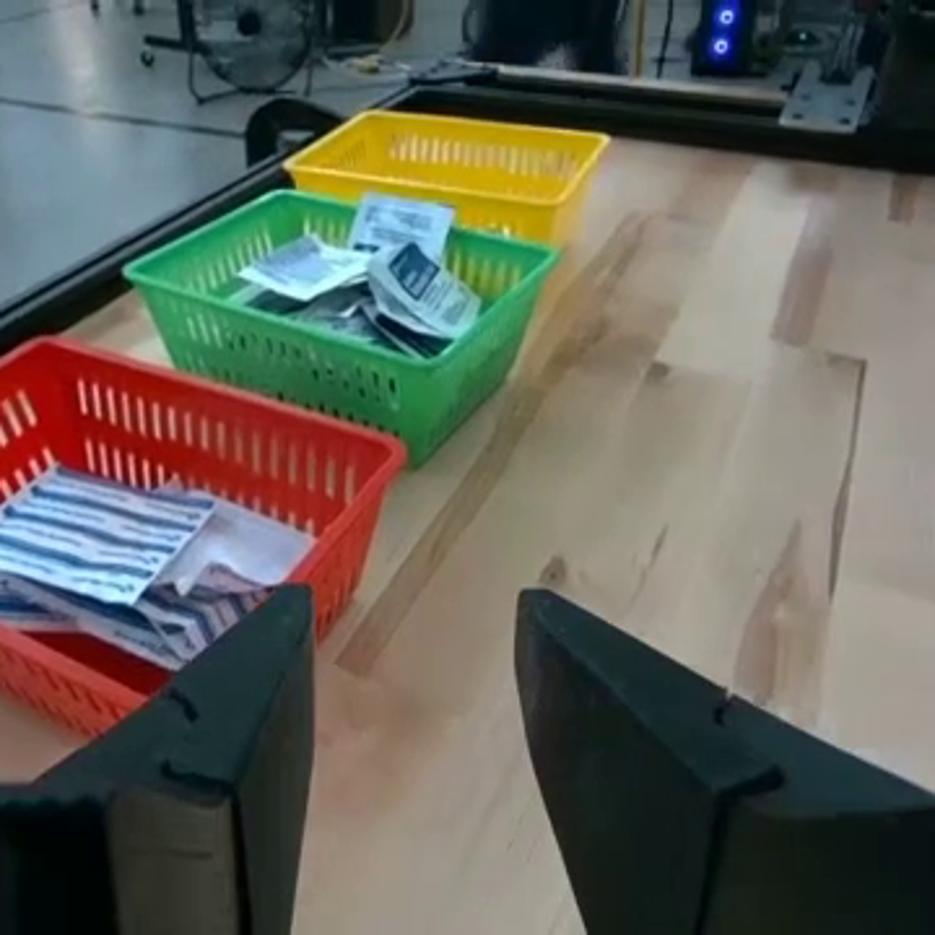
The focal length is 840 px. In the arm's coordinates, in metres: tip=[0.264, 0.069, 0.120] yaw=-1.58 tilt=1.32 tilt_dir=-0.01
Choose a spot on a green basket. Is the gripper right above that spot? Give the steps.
Green basket: at (276, 354)
Going straight down, the gripper lands: below the image
Gap right in the image ~ -0.038 m
Gap up in the image ~ 0.221 m
Image right, in the arm's axes = (cos(yaw), sin(yaw)) = (cos(-1.58), sin(-1.58)) = (-0.009, -1.000)
Image up, in the arm's axes = (-sin(yaw), cos(yaw)) = (1.000, -0.009)
Move = gap right * image right + gap up * image up = -0.038 * (-0.009, -1.000) + 0.221 * (1.000, -0.009) = (0.221, 0.036) m
Goal = tip + move = (0.264, 0.069) + (0.221, 0.036) = (0.485, 0.105) m
Length of the move = sqrt(0.221**2 + 0.036**2) = 0.224 m
Lined up (within 0.02 m)? 0.224 >= 0.02, so no
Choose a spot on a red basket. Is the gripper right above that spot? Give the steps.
Red basket: at (105, 414)
Going straight down, the gripper lands: below the image
Gap right in the image ~ -0.098 m
Gap up in the image ~ 0.184 m
Image right, in the arm's axes = (cos(yaw), sin(yaw)) = (cos(-1.58), sin(-1.58)) = (-0.009, -1.000)
Image up, in the arm's axes = (-sin(yaw), cos(yaw)) = (1.000, -0.009)
Move = gap right * image right + gap up * image up = -0.098 * (-0.009, -1.000) + 0.184 * (1.000, -0.009) = (0.185, 0.096) m
Goal = tip + move = (0.264, 0.069) + (0.185, 0.096) = (0.449, 0.165) m
Length of the move = sqrt(0.185**2 + 0.096**2) = 0.208 m
Lined up (within 0.02 m)? 0.208 >= 0.02, so no
